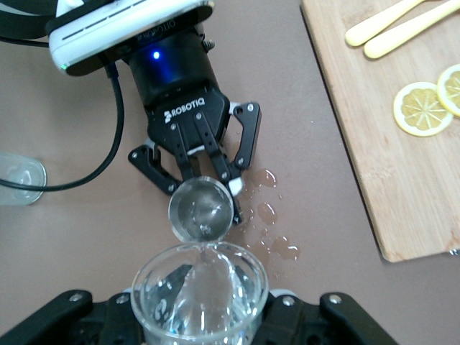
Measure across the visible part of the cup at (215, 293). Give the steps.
Physical span ≈ 5.5 cm
Opposite edges: (131, 293), (267, 293)
Span in the image = 267 − 131 = 136 px
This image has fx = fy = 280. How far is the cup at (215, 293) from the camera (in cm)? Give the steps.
Distance from the camera = focal length × physical span / span in the image = 280 × 5.5 / 136 = 11.3 cm
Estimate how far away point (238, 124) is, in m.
0.355
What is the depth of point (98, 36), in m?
0.186
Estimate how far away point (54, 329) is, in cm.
8.9
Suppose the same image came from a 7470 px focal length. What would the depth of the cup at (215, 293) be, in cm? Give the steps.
Distance from the camera = focal length × physical span / span in the image = 7470 × 5.5 / 136 = 302.1 cm
